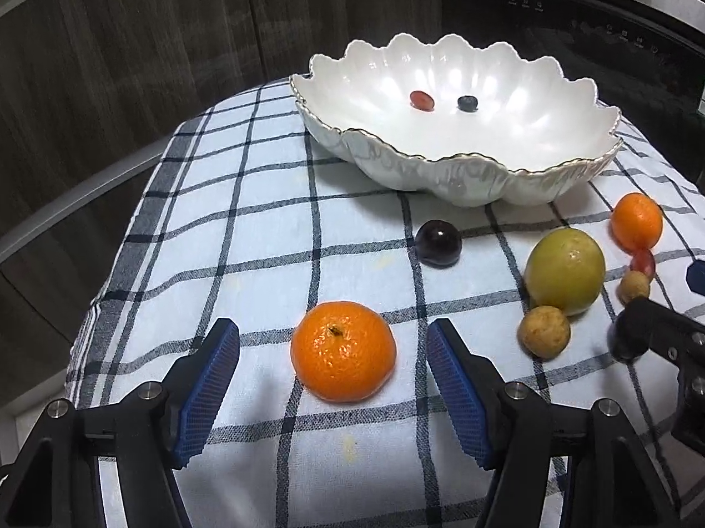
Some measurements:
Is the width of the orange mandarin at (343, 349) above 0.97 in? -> Yes.
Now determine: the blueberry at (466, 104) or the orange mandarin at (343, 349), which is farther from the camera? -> blueberry
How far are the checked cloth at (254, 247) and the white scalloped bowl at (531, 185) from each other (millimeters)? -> 176
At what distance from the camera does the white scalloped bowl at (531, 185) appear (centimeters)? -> 16.9
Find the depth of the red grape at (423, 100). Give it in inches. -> 12.7
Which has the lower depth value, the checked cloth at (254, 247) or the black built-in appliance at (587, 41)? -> checked cloth
